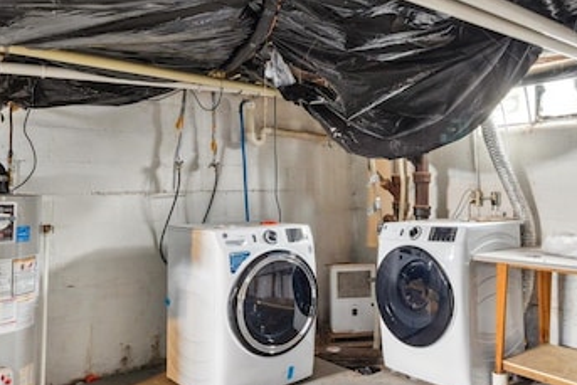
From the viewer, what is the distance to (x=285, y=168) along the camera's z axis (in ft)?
13.2

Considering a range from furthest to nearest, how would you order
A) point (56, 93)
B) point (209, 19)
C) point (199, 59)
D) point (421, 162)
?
point (421, 162) → point (56, 93) → point (199, 59) → point (209, 19)

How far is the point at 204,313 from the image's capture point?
2.72m

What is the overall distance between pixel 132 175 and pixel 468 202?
2.37m

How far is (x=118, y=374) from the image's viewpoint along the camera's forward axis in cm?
323

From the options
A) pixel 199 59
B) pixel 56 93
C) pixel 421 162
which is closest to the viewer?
pixel 199 59

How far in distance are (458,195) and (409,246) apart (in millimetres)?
922

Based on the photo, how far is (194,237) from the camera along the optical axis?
9.39 feet

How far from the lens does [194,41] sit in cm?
201

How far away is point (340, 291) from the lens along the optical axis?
12.5 feet

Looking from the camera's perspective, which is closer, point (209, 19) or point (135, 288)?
point (209, 19)

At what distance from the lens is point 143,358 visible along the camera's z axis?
3.35 m

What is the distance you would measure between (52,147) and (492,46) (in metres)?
2.52

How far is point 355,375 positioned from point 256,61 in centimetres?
199

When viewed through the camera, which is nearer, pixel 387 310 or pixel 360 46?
pixel 360 46

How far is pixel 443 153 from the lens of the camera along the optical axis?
3604 mm

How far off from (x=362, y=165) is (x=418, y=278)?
1699mm

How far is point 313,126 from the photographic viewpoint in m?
4.14

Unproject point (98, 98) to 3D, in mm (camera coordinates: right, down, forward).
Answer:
(-1089, -548, 2930)

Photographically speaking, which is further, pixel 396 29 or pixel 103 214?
pixel 103 214

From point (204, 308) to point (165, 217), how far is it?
3.06ft

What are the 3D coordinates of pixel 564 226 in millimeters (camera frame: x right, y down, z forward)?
(1771, 216, 2927)

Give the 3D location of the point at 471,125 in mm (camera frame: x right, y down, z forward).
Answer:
(938, -342, 2368)
